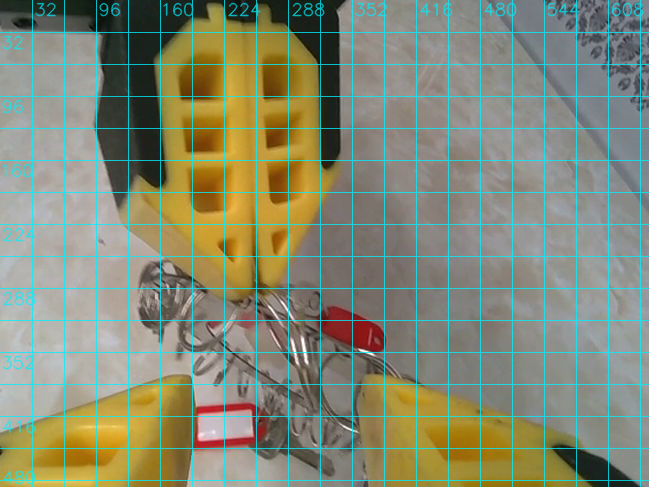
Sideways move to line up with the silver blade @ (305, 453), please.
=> Right: 16 millimetres.
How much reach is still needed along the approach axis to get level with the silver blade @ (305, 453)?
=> 107 millimetres.
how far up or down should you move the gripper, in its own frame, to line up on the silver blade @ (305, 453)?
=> Down: 155 millimetres.
